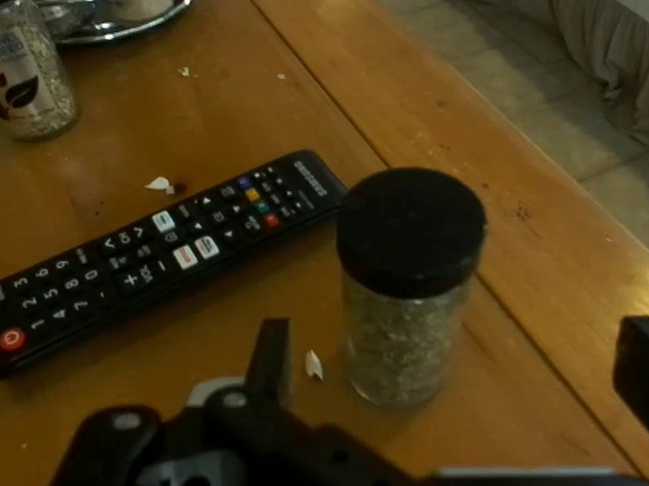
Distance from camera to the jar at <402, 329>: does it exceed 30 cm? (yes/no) No.
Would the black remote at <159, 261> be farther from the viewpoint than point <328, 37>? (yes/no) No.
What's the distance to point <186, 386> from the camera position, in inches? 9.6 in.
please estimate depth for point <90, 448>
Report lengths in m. 0.099 m.
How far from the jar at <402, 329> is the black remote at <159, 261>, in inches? 4.6 in.
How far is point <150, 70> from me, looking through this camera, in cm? 38.6 cm.
